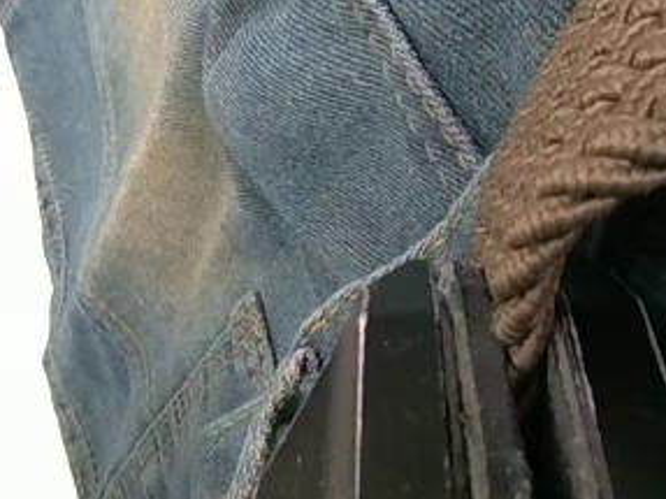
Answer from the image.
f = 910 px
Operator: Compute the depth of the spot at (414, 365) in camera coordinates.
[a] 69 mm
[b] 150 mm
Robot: [a] 69 mm
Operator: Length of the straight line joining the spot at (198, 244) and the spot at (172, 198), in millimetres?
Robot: 18 mm
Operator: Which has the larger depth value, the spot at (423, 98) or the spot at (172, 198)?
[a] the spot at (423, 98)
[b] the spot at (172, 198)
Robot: [b] the spot at (172, 198)
